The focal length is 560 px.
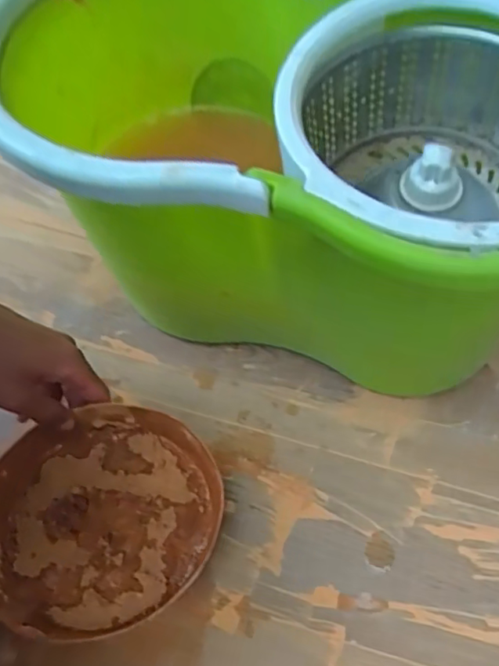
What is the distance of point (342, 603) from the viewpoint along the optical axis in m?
0.414

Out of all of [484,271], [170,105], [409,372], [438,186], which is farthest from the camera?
[170,105]

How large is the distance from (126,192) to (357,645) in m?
0.358

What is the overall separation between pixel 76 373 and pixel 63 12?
0.261 metres

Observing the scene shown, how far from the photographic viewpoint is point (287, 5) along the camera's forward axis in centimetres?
45.2

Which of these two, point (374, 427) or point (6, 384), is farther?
point (374, 427)

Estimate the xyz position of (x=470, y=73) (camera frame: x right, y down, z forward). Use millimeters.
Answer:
(170, -191, 440)

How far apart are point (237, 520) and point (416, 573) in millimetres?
157

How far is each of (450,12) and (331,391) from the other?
297 mm

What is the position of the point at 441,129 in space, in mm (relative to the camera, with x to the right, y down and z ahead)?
(167, -168, 494)

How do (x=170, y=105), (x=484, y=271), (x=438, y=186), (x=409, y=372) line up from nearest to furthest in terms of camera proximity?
(x=484, y=271) → (x=438, y=186) → (x=409, y=372) → (x=170, y=105)

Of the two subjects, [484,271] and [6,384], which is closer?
[484,271]

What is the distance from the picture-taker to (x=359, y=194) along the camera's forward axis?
31.7cm

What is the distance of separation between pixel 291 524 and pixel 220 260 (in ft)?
0.724

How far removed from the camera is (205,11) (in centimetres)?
48.2

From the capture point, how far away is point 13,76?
1.637 ft

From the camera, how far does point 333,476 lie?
0.471 metres

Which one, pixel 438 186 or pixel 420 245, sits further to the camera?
pixel 438 186

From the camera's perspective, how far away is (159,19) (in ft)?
1.625

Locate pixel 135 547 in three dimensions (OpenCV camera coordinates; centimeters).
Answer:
(-9.1, 17.7, 44.7)

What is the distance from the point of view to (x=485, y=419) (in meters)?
0.484

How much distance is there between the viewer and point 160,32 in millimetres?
505

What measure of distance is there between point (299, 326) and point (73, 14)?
27.8 cm
